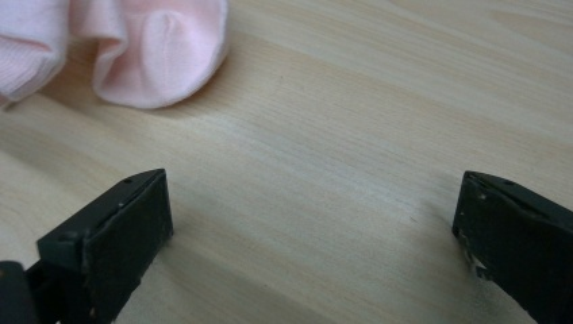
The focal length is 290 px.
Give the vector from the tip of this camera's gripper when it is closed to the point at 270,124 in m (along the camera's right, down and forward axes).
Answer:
(-0.015, -0.021, 0.005)

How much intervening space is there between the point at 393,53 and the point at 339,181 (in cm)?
7.0

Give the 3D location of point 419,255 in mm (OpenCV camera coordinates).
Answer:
(44, 31, 96)

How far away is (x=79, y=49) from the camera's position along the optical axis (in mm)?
135

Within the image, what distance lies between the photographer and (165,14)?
0.134m

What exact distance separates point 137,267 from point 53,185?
6.4 cm

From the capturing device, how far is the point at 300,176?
10.8 cm

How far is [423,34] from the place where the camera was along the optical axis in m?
0.139

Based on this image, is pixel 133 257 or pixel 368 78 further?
pixel 368 78

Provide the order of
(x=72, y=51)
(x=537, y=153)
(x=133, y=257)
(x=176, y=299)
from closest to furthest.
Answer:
(x=133, y=257) < (x=176, y=299) < (x=537, y=153) < (x=72, y=51)

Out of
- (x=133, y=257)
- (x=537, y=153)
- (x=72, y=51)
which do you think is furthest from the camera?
(x=72, y=51)

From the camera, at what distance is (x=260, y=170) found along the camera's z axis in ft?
0.359

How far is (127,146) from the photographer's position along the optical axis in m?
0.114

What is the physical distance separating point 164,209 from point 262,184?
1.45 inches

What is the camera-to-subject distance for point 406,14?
144 millimetres

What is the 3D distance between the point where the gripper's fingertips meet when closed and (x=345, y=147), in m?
0.018

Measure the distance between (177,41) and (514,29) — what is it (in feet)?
0.519

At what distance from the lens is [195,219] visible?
0.101m

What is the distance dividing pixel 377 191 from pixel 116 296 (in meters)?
0.084

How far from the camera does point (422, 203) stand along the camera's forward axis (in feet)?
0.341

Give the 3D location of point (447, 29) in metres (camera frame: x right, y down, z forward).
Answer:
(0.078, -0.064, 0.140)

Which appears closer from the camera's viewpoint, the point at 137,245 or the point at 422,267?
the point at 137,245

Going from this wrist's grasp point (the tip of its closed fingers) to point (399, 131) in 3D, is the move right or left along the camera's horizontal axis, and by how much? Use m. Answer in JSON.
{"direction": "right", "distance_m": 0.036}

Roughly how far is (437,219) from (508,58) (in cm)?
8.9

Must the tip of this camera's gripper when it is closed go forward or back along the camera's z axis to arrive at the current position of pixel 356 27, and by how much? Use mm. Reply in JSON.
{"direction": "forward", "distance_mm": 29}

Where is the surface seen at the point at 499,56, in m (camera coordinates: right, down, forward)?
(0.097, -0.048, 0.133)
